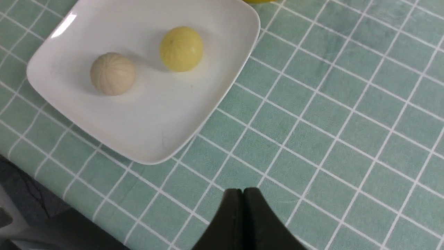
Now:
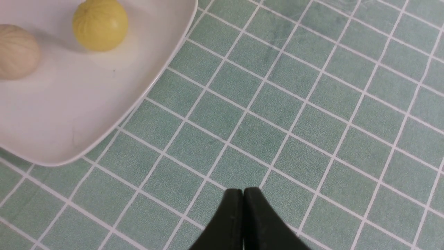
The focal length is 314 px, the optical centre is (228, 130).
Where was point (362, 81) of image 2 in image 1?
[406, 91]
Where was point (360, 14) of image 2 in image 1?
[409, 27]
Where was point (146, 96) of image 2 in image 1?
[217, 107]
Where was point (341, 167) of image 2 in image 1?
[382, 168]
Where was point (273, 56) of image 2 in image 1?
[325, 70]
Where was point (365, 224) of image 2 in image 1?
[400, 217]
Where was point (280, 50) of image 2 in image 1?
[331, 63]
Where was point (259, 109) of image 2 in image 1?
[310, 117]
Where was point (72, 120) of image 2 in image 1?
[161, 126]
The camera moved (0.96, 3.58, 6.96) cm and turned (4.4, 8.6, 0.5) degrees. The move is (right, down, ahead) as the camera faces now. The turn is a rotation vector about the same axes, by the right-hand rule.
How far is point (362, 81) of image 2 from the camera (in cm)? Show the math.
Same point in image 1: (406, 91)
Lens distortion: small
Without the rotation = (406, 91) rotated by (-4.4, -8.6, -0.5) degrees = (347, 116)
Shift in y = 116 − 81 = 35 px
Pixels from centre = 116 − 130 = -14 px
Depth = (focal length × move down − pixels from centre × move ahead) / shift = (314 × 3.58 − (-14) × 6.96) / 35 = (1124.12 − (-97.44)) / 35 = 1221.56 / 35 = 34.9 cm
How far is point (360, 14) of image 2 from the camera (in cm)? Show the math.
Same point in image 1: (409, 27)
Lens distortion: small
Without the rotation = (409, 27) rotated by (-4.4, -8.6, -0.5) degrees = (347, 58)
Shift in y = 58 − 14 = 44 px
Pixels from centre = 58 − 130 = -72 px
Depth = (focal length × move down − pixels from centre × move ahead) / shift = (314 × 3.58 − (-72) × 6.96) / 44 = (1124.12 − (-501.12)) / 44 = 1625.24 / 44 = 36.9 cm
